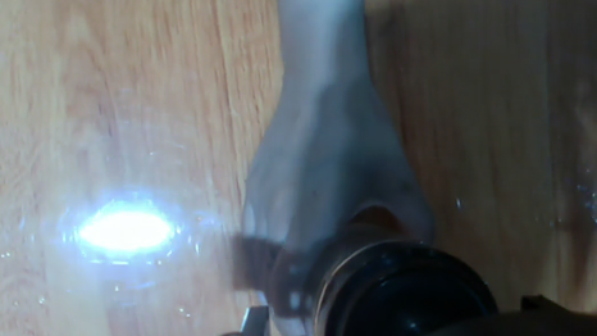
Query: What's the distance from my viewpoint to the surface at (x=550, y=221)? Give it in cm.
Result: 33 centimetres
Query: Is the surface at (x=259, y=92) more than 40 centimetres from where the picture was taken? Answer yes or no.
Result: No
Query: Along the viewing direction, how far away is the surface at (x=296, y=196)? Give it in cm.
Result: 26 centimetres
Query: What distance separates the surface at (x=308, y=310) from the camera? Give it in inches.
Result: 9 inches
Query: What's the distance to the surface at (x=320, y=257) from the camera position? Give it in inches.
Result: 10 inches
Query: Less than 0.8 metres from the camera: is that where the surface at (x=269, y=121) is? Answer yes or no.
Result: Yes
